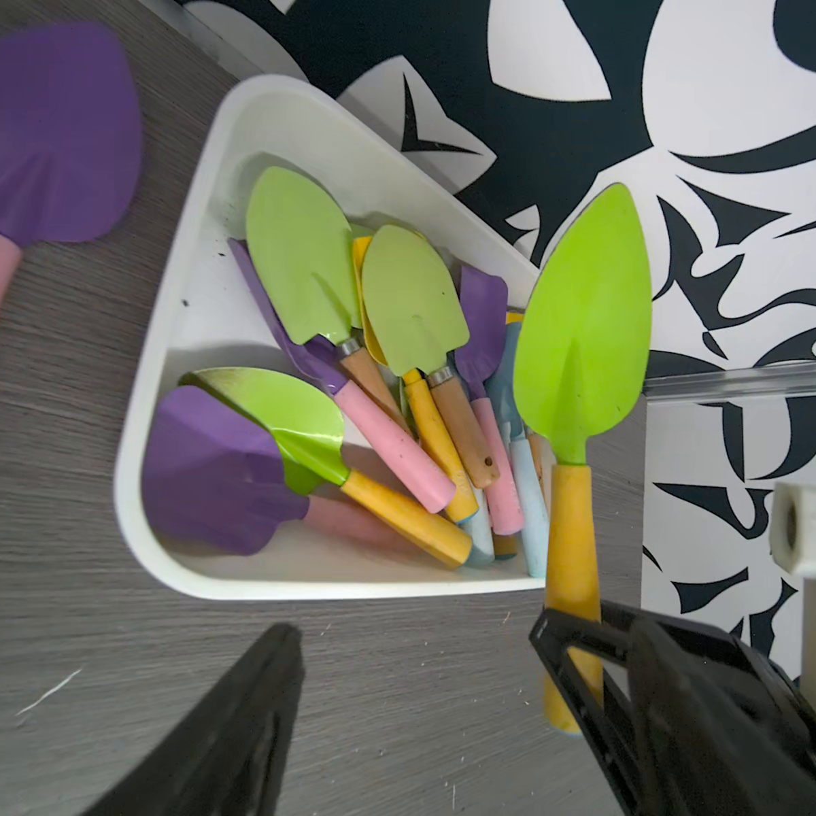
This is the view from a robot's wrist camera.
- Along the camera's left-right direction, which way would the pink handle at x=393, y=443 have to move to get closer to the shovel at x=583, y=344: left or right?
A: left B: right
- B
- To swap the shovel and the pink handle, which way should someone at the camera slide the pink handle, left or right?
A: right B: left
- A
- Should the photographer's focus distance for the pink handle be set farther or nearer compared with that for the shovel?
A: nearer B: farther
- B
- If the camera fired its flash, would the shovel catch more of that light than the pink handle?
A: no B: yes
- B
